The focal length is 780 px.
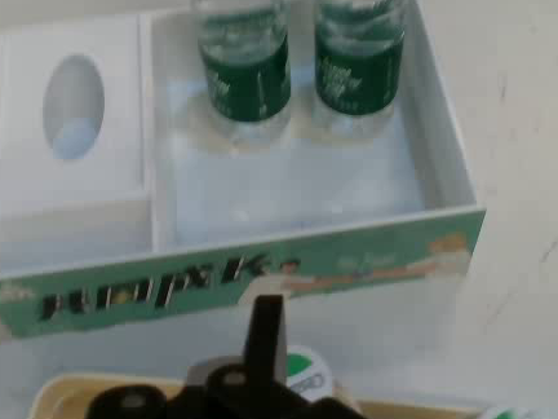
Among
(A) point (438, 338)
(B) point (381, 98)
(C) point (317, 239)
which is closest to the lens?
(C) point (317, 239)

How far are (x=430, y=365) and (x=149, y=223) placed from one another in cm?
19.7

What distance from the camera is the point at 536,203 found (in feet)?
1.794

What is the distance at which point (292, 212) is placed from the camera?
55.5 cm

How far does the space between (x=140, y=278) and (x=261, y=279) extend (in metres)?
0.075

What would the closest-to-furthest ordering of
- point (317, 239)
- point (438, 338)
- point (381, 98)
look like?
1. point (317, 239)
2. point (438, 338)
3. point (381, 98)

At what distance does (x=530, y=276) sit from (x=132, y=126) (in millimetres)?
280

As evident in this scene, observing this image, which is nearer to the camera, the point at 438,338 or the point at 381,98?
the point at 438,338

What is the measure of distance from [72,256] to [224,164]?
0.132m

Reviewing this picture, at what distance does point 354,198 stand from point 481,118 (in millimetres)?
121

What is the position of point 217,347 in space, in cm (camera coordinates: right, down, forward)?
(-3.9, 8.9, 51.0)

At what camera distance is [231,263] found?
47.2cm

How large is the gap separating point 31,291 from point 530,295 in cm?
31.3

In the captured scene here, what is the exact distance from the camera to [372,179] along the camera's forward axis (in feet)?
1.856

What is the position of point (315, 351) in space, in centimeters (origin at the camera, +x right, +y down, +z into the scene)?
(2.4, 9.0, 50.2)

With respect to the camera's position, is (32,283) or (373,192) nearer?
(32,283)

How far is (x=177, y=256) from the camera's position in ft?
1.508

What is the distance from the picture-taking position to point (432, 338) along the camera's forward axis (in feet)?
1.647

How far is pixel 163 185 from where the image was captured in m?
0.516

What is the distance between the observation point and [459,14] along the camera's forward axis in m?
0.643

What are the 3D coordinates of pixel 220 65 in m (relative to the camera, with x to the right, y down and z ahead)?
(-0.038, -0.094, 0.509)

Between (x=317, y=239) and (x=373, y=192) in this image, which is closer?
(x=317, y=239)

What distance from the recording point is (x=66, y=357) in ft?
1.687
